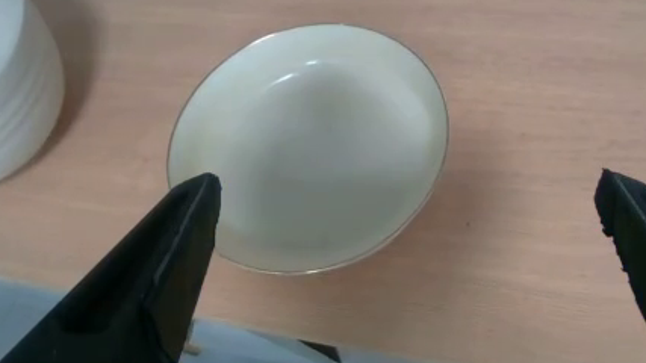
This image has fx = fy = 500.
how far away is the shallow bowl located at (309, 145) from the camera in this shot
Give it in millimetres.
Answer: 250
Need depth of the spot at (363, 162) from the camera. Give it in millimetres.
Answer: 238
Which one is more in the foreground, the spot at (509, 336) or the spot at (312, 194)?
Answer: spot at (509, 336)
